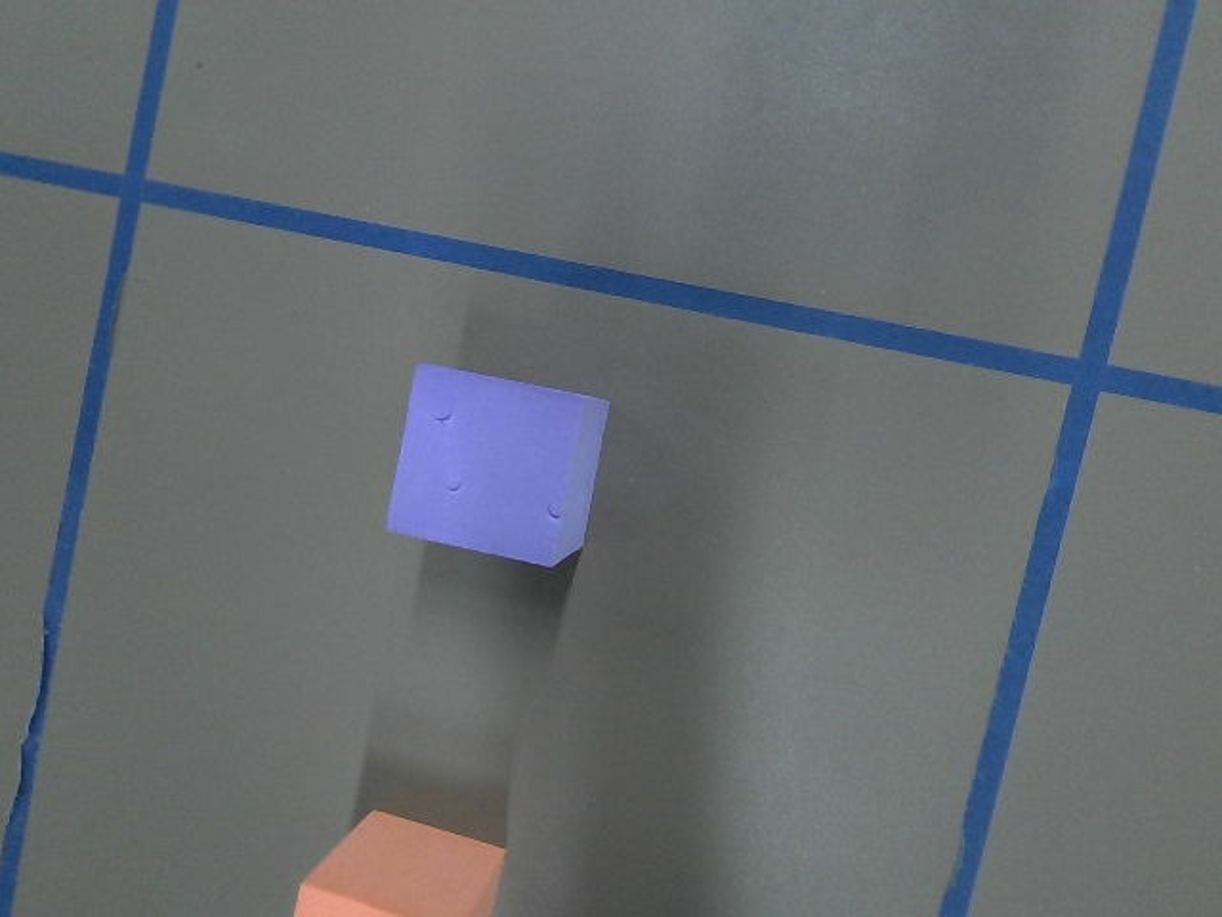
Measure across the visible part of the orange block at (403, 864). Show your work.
Physical size ~ 7.1 cm
Opposite edges: (319, 864), (503, 864)
Apparent size = 503 - 319 = 184 px
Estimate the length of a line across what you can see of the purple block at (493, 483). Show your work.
Physical size ~ 5.8 cm
Opposite edges: (480, 550), (514, 383)
Apparent size = sqrt((514 - 480)**2 + (550 - 383)**2) = 170 px
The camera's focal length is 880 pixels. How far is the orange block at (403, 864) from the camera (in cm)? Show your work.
Distance from the camera = focal length * physical size / apparent size = 880 * 7.1 / 184 = 34.0 cm
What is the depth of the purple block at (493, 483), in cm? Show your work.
Distance from the camera = focal length * physical size / apparent size = 880 * 5.8 / 170 = 30.0 cm
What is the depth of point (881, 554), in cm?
34.1
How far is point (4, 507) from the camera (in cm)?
39.8
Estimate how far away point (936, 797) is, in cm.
34.1
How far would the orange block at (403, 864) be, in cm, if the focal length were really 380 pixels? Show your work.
Distance from the camera = focal length * physical size / apparent size = 380 * 7.1 / 184 = 14.7 cm
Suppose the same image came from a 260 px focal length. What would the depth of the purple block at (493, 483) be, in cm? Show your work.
Distance from the camera = focal length * physical size / apparent size = 260 * 5.8 / 170 = 8.9 cm
